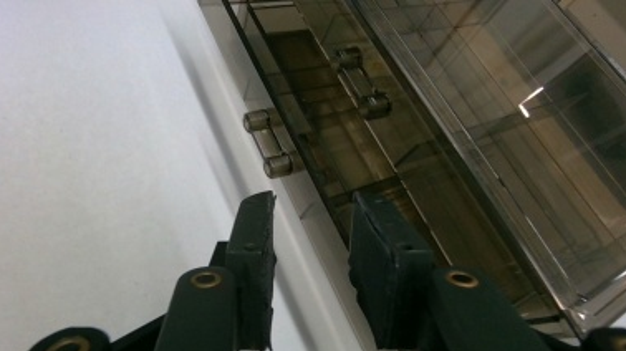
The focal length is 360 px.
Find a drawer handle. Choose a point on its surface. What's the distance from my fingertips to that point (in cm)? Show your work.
Where the fingertips would meet: pixel (311, 219), depth ≈ 11.2 cm
Drawer handle: pixel (371, 101), depth ≈ 14.6 cm
Forward = object depth - fingertip depth = 14.6 - 11.2 = 3.4 cm
Right of the fingertips ≈ 2.7 cm
Down from the fingertips ≈ -4.6 cm
Straight-line distance = √(forward² + right² + down²) = √(3.4² + 2.7² + (-4.6)²) = 6.3 cm
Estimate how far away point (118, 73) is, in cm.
22.3
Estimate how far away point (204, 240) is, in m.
0.193
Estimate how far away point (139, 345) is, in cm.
6.5
